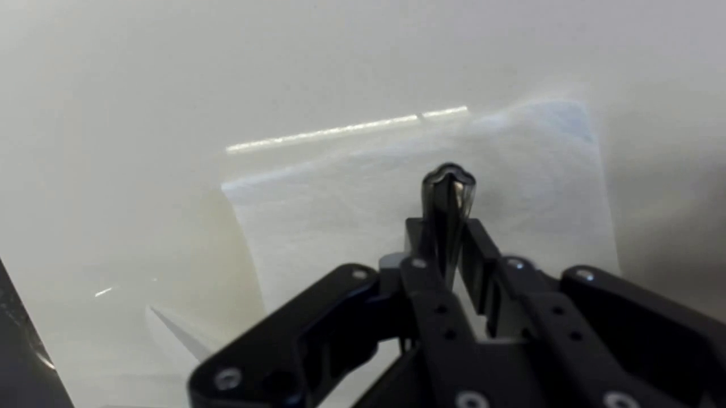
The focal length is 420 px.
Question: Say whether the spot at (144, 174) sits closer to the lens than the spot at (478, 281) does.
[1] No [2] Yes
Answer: 1

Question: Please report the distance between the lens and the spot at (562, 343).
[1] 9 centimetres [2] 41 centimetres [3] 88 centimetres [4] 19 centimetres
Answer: 1

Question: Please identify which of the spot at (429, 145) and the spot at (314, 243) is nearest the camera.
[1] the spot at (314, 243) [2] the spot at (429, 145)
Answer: 2

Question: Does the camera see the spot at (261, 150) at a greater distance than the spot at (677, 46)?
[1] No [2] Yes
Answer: 2

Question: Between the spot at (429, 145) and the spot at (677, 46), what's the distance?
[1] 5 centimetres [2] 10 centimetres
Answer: 2

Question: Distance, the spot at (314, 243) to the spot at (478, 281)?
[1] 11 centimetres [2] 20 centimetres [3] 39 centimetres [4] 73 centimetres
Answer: 1

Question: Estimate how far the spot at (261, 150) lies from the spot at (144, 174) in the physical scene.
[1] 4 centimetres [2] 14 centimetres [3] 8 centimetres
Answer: 3

